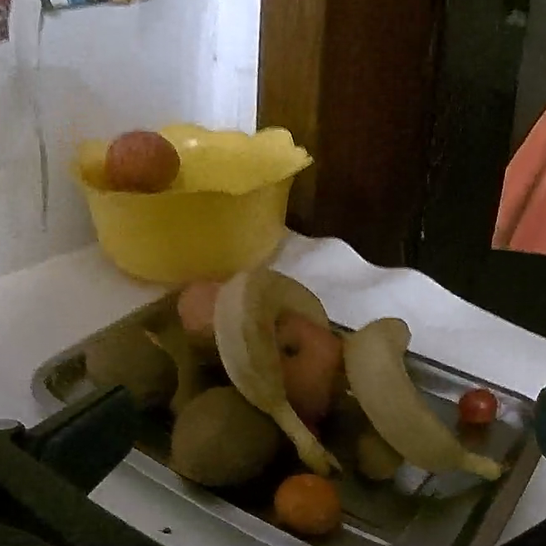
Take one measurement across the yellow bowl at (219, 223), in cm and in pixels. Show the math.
Real size ~ 16.4 cm
Opposite edges: (91, 213), (289, 193)
Size in pixels = sqrt((289 - 91)**2 + (213 - 193)**2) = 199 px
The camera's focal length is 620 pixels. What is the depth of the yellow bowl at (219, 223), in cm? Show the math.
Distance = focal length * real size / size in pixels = 620 * 16.4 / 199 = 51.1 cm
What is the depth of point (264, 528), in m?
0.281
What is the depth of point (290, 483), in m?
0.294
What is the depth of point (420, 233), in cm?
85.4
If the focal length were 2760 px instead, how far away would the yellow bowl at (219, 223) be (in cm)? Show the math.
Distance = focal length * real size / size in pixels = 2760 * 16.4 / 199 = 227.5 cm
